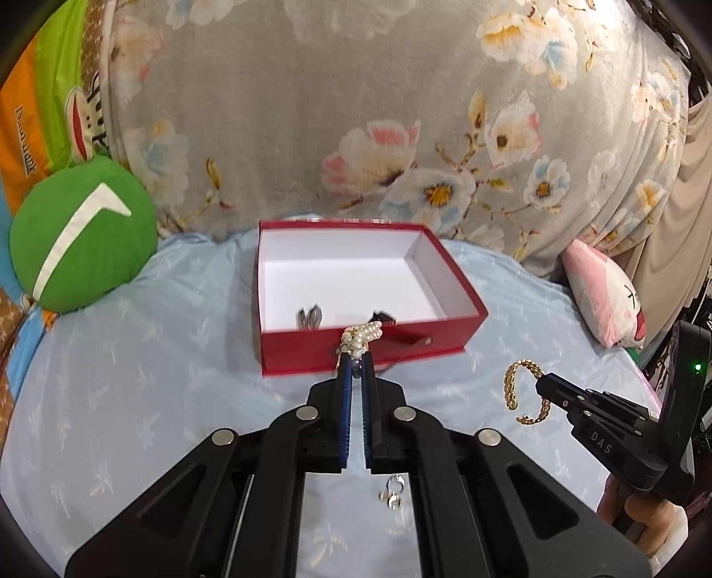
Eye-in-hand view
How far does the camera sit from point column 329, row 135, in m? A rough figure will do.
About 0.44 m
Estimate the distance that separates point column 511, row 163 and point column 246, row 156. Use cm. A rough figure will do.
About 57 cm
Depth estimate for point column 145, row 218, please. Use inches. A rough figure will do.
About 17 in
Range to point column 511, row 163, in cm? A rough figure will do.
About 51 cm
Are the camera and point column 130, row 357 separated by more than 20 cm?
Yes
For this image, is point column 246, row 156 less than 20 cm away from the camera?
No
